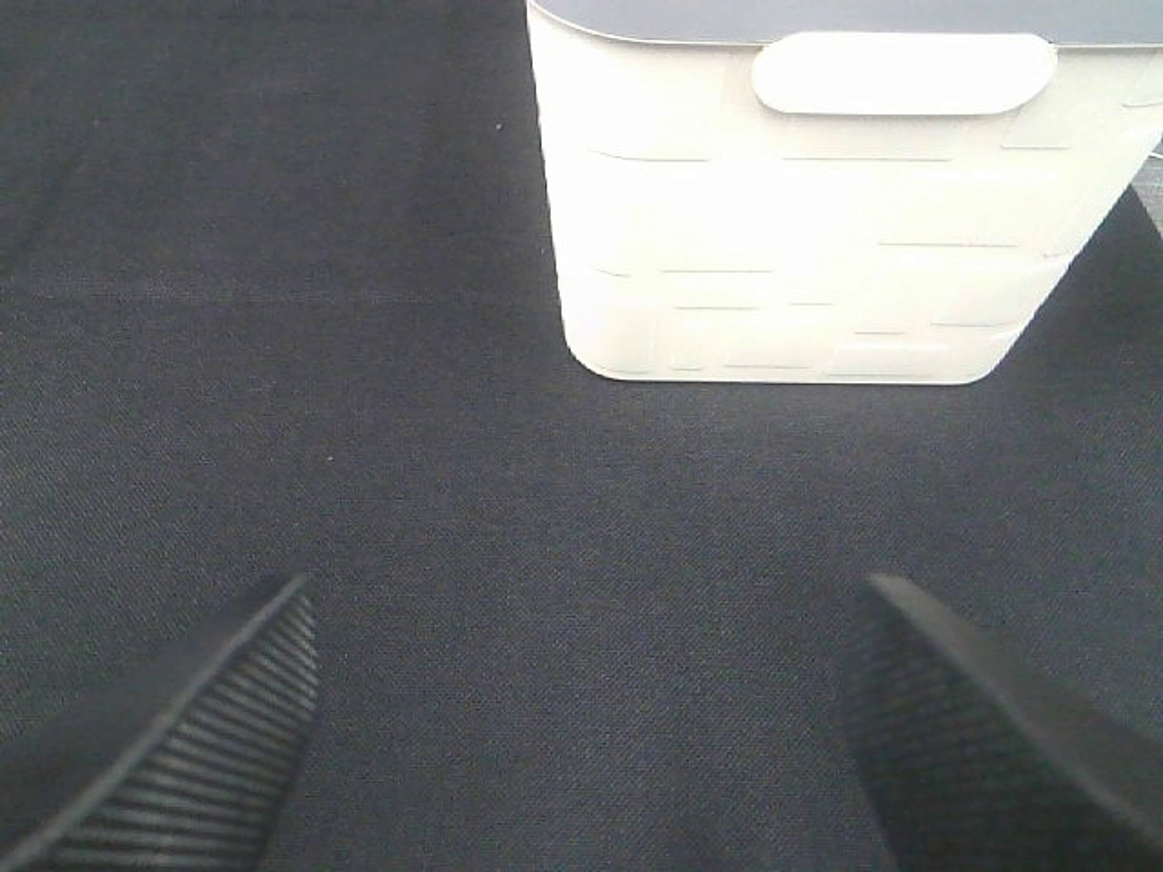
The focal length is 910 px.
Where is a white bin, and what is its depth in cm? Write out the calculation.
Location: (818, 218)
Endpoints: (547, 192), (1122, 192)
Span in the image = 1122 - 547 = 575 px
True span ≈ 20.1 cm
Distance = focal length · true span / span in the image = 910 · 20.1 / 575 = 31.8 cm
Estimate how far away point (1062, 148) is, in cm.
30.0
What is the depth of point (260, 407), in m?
0.41
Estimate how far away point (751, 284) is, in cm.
35.9
